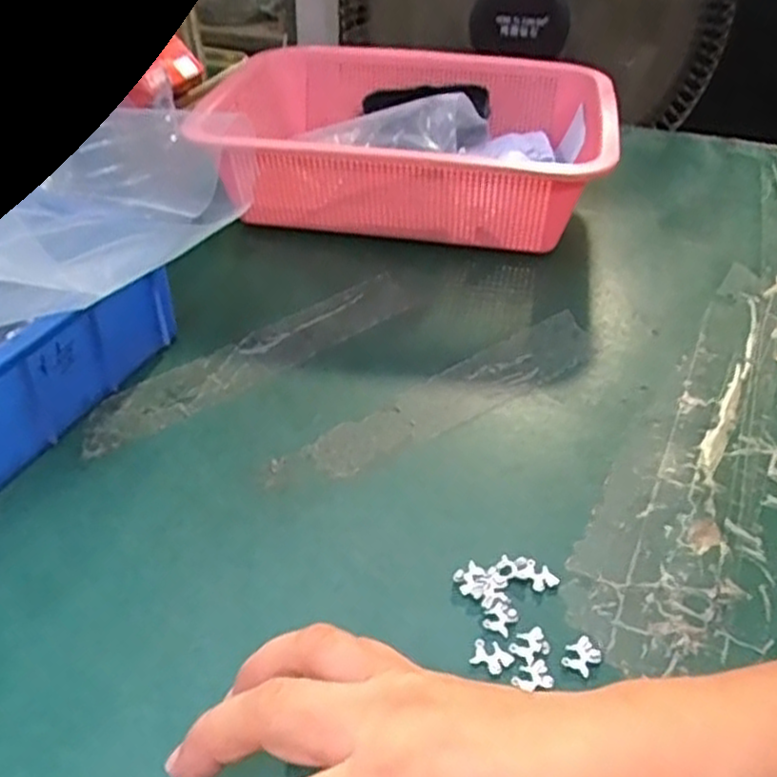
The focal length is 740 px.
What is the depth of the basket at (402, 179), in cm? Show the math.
Endpoints: (183, 123), (619, 163)
Physical span ≈ 33.9 cm
Span in the image = √((619 - 183)² + (163 - 123)²) = 438 px
Distance from the camera = focal length · physical span / span in the image = 740 · 33.9 / 438 = 57.3 cm
